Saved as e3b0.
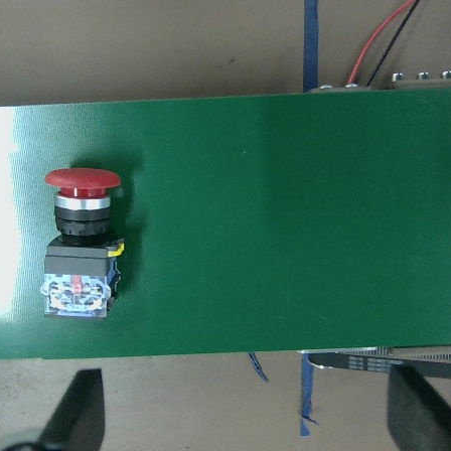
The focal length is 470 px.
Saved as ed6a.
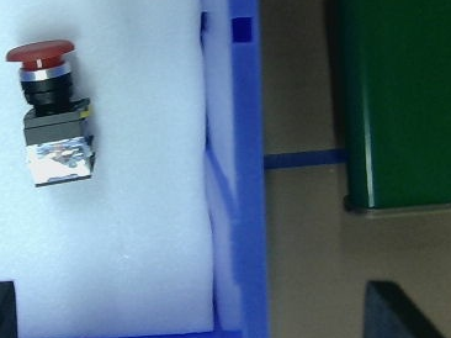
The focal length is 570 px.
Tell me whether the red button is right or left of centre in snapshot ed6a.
left
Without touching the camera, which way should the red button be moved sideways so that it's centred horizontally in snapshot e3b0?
right
